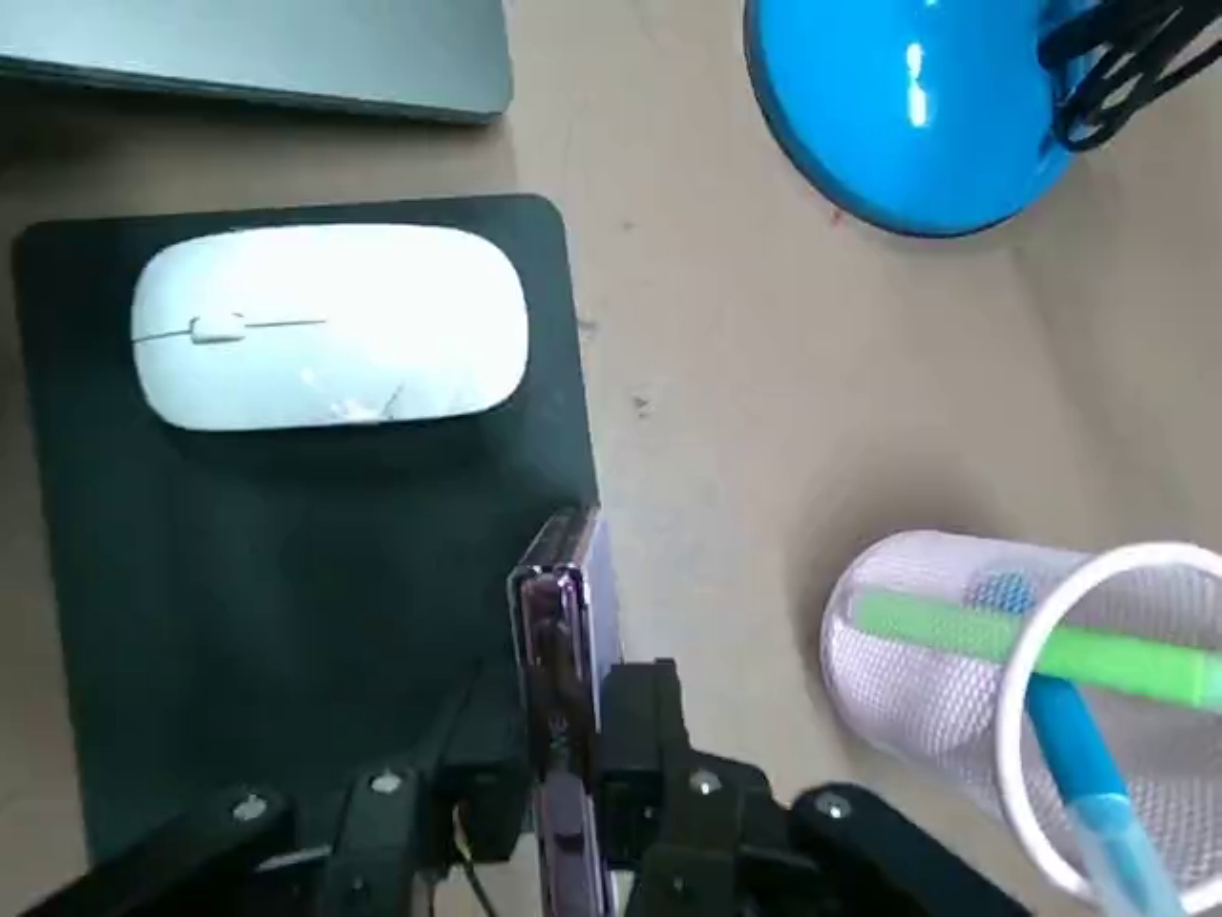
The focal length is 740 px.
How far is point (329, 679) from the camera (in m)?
0.228
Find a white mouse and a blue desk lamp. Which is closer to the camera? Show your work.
White mouse: pixel (287, 325), depth ≈ 20.5 cm
Blue desk lamp: pixel (930, 113), depth ≈ 26.8 cm
Comparison: 20.5 < 26.8
Closer to the camera: white mouse
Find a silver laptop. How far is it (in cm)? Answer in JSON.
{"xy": [417, 58], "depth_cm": 20.6}
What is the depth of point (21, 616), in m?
0.212
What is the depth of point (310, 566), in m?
0.228
